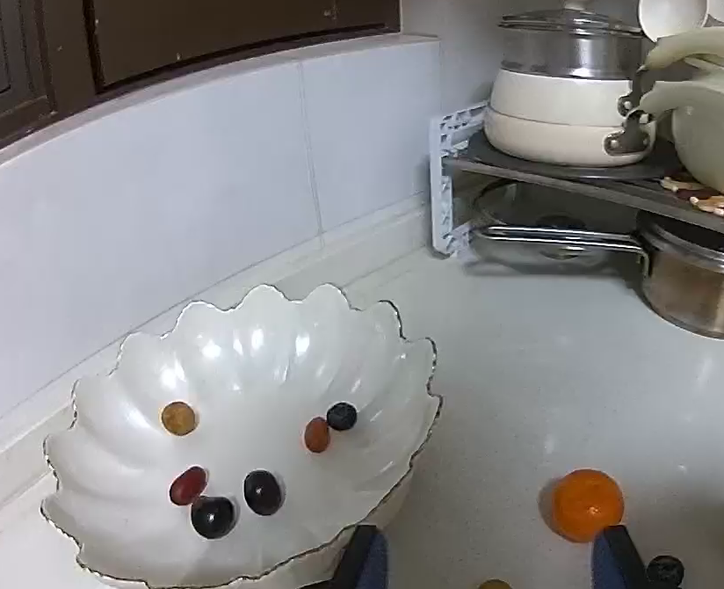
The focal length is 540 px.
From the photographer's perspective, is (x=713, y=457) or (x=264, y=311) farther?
(x=264, y=311)

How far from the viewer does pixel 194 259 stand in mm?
479

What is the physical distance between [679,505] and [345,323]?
279 mm

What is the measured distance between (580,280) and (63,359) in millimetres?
510

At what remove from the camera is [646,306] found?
0.49 metres

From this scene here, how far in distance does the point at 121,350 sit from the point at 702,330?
513 mm

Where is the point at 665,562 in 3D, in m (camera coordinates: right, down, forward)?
(0.165, 0.146, 0.238)

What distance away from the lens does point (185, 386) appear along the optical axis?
430mm

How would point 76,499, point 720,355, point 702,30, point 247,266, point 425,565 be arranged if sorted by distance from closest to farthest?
1. point 425,565
2. point 76,499
3. point 702,30
4. point 720,355
5. point 247,266

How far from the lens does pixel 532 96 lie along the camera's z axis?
45.6 centimetres

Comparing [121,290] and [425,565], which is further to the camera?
[121,290]

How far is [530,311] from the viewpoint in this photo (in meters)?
0.50

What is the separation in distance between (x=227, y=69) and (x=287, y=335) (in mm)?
258

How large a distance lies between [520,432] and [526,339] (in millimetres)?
119

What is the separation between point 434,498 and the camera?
0.33m

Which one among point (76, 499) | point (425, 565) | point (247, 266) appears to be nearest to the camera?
point (425, 565)

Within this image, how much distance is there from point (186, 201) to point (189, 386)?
0.513 ft

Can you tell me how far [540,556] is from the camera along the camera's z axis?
273 mm

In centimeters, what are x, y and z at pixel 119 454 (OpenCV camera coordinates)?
(-19.0, 11.0, 37.2)

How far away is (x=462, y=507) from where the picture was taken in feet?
1.04

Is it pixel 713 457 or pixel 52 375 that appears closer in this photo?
pixel 713 457

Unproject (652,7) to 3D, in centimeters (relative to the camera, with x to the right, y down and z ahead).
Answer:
(24.6, -28.6, 40.5)

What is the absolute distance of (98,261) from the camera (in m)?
0.42
